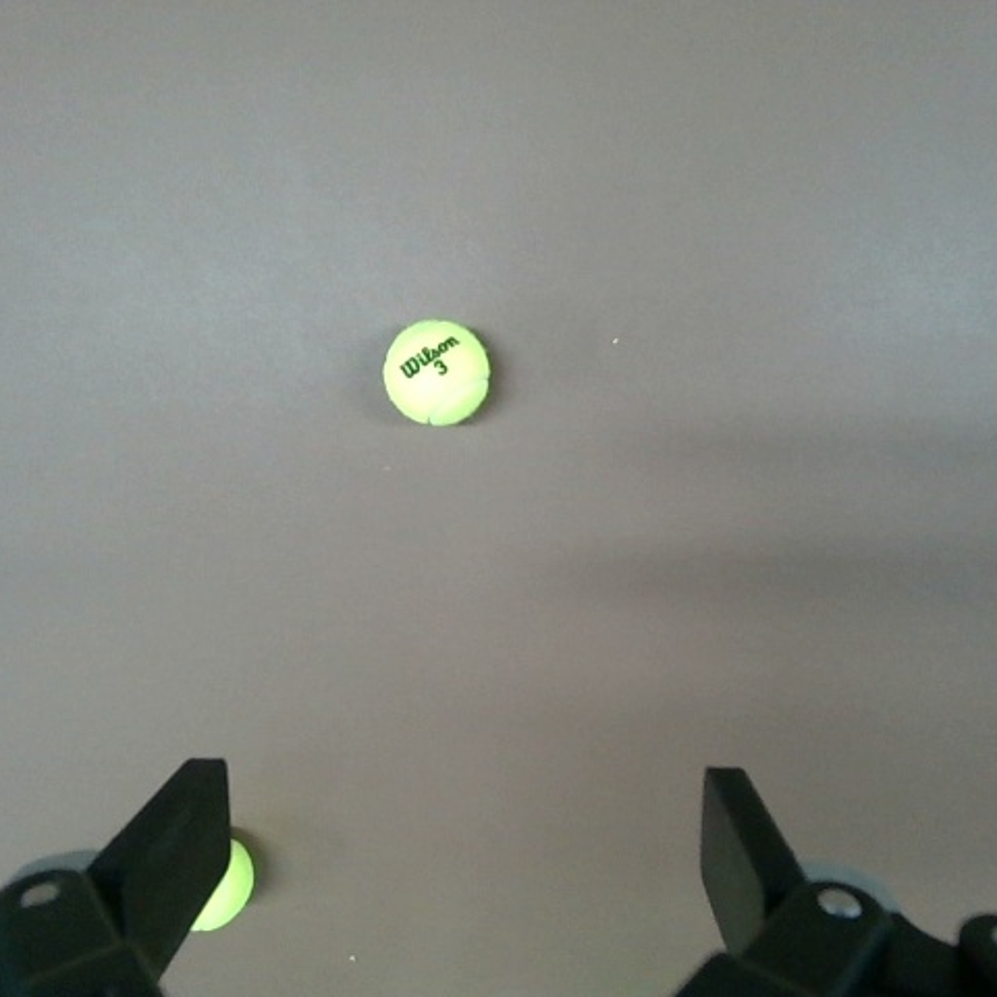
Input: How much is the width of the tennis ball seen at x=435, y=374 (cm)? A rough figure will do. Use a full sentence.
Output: The span of the tennis ball seen at x=435, y=374 from edge to edge is 7 cm.
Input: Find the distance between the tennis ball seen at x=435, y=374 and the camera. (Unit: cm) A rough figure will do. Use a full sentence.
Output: Looking through the camera, the tennis ball seen at x=435, y=374 is about 50 cm away.
